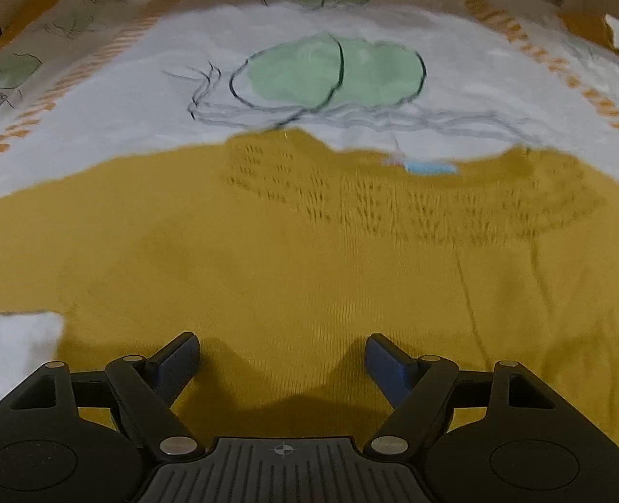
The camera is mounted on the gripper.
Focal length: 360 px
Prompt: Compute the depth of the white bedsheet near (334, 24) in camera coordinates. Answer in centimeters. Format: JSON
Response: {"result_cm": 53}

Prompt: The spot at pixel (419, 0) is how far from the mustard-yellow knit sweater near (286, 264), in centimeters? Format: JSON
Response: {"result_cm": 89}

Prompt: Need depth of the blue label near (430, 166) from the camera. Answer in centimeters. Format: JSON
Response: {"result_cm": 23}

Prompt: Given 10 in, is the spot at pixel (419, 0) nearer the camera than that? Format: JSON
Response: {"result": false}

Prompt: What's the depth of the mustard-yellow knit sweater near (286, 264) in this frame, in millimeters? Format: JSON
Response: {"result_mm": 178}

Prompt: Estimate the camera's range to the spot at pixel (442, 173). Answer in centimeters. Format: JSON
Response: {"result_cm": 23}

